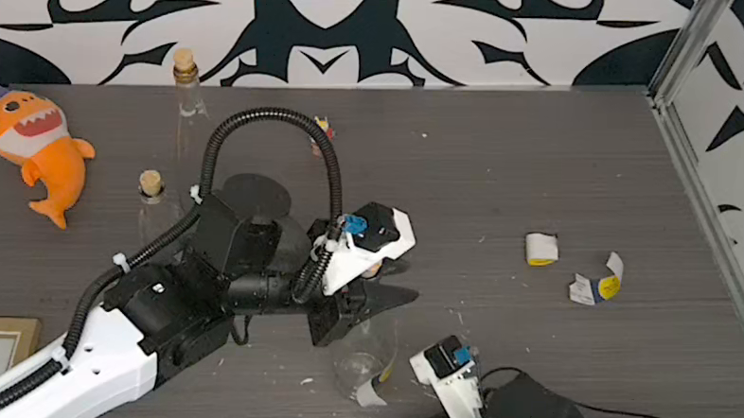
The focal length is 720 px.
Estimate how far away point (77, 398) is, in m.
0.48
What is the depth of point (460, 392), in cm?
70.3
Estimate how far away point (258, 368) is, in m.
0.92
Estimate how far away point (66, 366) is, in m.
0.49
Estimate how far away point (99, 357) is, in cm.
50.2
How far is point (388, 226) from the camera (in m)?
0.57
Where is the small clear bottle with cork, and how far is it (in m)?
(151, 182), 0.765 m
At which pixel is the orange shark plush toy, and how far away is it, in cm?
(47, 156), 106.1 cm
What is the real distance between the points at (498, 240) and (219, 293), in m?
0.60
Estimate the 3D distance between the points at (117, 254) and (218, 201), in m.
0.10
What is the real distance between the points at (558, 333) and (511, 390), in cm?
37.4
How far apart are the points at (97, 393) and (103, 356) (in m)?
0.03
